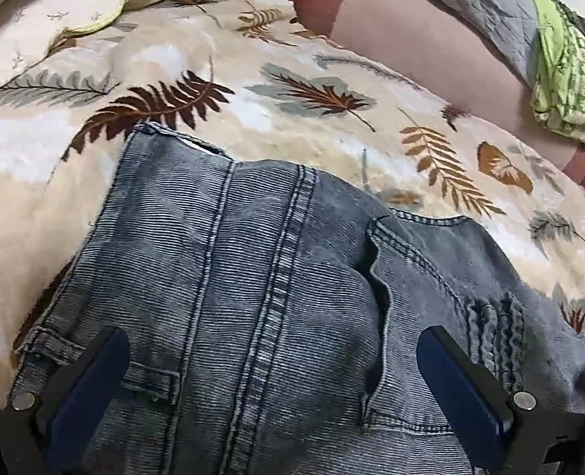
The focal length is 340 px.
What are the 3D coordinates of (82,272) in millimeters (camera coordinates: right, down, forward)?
(-99, 17, 139)

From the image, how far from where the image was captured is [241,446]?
10.8 centimetres

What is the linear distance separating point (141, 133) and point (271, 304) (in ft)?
0.425

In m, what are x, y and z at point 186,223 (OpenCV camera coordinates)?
(-0.052, -0.006, 0.159)

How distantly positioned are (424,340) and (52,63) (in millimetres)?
389

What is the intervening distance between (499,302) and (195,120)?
0.291 meters

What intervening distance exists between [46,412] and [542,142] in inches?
33.62

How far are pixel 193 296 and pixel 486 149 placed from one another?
1.659 feet

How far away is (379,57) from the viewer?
58.5 cm

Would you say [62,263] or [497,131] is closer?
[62,263]

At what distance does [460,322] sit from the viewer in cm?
20.6

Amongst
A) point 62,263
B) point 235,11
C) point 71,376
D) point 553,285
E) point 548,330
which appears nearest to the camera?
point 71,376

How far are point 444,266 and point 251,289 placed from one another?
0.159m

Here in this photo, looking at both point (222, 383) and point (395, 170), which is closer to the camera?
point (222, 383)

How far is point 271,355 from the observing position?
5.30 inches

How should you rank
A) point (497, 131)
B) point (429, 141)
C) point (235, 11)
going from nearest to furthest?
1. point (429, 141)
2. point (235, 11)
3. point (497, 131)

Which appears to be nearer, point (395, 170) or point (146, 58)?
point (146, 58)

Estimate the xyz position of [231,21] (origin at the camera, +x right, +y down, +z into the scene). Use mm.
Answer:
(-79, -294, 391)

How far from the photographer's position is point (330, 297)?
15.8 cm

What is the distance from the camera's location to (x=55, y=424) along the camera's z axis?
57 millimetres

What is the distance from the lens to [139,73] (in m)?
0.226

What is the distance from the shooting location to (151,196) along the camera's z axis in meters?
0.165

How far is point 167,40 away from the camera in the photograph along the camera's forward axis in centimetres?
25.7
